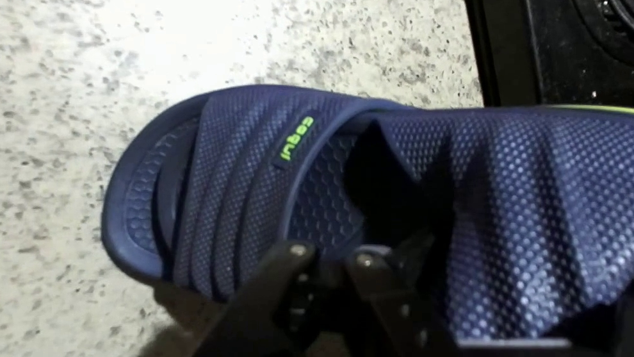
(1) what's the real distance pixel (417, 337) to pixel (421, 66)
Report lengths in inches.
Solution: 11.0
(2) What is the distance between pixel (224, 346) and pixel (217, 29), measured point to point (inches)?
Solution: 8.9
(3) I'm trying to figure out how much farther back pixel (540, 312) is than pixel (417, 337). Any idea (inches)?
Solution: 1.2
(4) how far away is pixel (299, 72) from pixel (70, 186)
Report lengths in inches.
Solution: 5.8
